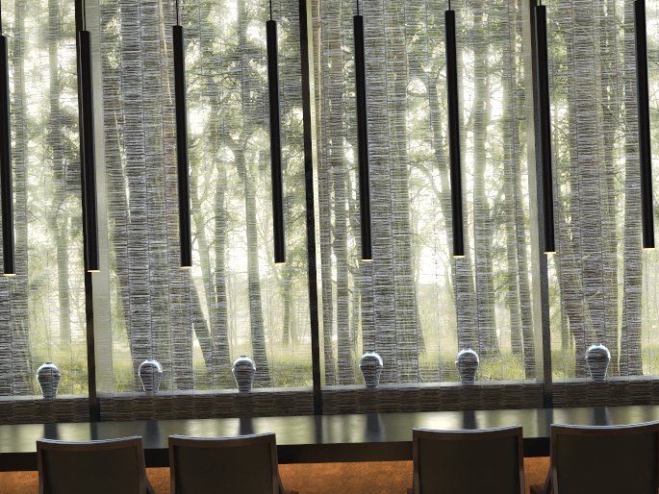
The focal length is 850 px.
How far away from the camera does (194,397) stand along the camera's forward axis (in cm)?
566

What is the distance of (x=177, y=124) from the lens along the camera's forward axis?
451 cm

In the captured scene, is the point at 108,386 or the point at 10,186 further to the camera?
the point at 108,386

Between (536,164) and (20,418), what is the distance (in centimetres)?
382

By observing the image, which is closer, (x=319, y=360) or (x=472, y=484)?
(x=472, y=484)

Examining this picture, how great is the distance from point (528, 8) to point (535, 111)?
688 millimetres

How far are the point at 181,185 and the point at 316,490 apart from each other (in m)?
1.72

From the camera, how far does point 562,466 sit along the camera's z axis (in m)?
3.50

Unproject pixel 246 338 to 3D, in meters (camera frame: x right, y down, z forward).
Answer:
(-0.55, 0.61, 5.66)

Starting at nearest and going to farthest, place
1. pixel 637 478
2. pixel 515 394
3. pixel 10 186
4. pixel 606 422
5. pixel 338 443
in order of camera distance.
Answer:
pixel 637 478 → pixel 338 443 → pixel 606 422 → pixel 10 186 → pixel 515 394

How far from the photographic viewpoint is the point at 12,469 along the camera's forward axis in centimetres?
410

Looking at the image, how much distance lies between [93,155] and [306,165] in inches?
60.6

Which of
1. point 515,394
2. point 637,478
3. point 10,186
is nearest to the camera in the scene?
point 637,478

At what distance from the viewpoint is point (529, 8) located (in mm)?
5581

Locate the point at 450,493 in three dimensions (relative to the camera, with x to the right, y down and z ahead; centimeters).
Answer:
(51, 104, 353)

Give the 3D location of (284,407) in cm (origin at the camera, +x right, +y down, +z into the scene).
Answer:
(-30, 107, 561)

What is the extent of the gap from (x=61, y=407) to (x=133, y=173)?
1390cm

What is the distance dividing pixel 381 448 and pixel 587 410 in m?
1.44

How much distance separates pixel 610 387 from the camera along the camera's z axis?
5438 mm

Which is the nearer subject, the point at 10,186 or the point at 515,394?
the point at 10,186

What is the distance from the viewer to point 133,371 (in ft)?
18.7

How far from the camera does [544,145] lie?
434cm

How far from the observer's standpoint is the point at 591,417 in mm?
4468
